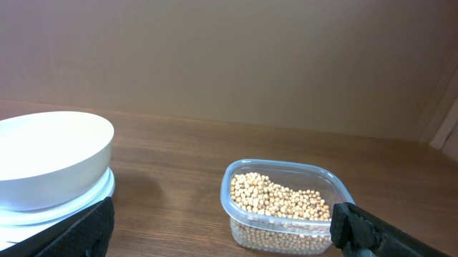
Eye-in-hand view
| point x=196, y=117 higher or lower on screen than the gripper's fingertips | higher |
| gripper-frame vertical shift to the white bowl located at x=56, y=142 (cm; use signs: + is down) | 9.6 |
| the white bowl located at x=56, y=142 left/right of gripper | left |
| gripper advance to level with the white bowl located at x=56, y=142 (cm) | 24.0 |
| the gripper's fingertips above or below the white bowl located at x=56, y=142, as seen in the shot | below |
